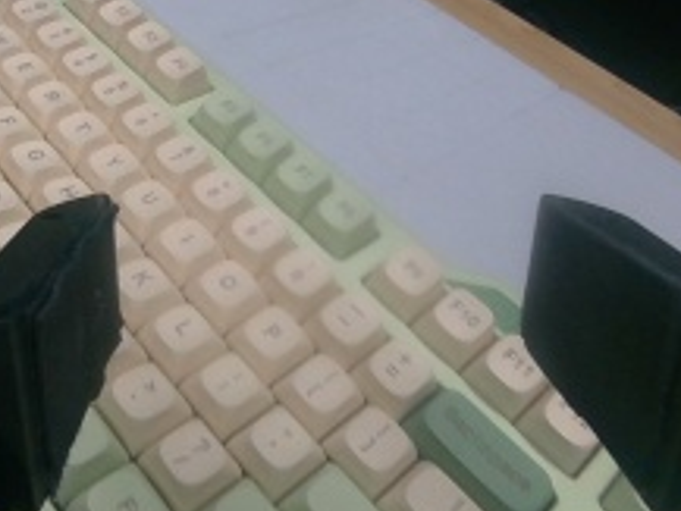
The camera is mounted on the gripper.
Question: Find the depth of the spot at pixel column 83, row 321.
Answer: About 82 mm.

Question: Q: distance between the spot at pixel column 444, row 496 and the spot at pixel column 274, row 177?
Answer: About 107 mm.

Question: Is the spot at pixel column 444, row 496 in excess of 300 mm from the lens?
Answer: No.

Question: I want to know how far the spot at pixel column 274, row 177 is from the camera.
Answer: About 217 mm.

